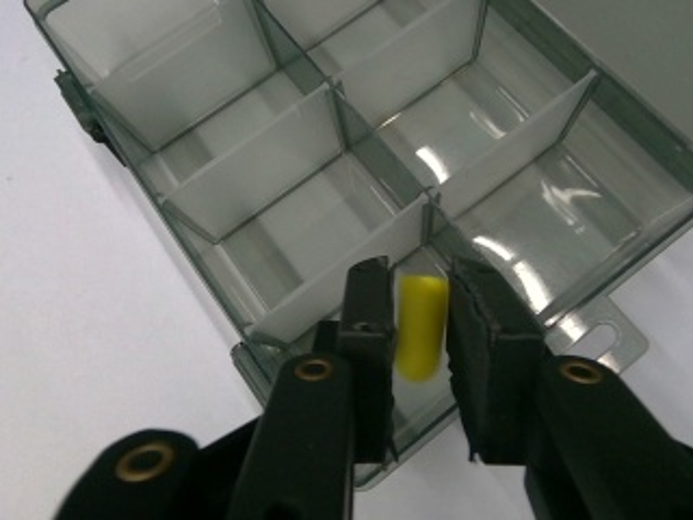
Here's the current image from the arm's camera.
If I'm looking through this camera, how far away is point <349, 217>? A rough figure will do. Estimated at 7 inches.
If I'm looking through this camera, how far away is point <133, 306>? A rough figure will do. Estimated at 7 inches.
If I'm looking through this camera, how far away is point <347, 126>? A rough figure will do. Estimated at 6 inches.
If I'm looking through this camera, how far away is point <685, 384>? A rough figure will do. Estimated at 6 inches.
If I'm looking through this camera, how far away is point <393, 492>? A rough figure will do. Estimated at 6 inches.
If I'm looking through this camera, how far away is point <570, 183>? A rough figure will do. Estimated at 7 inches.
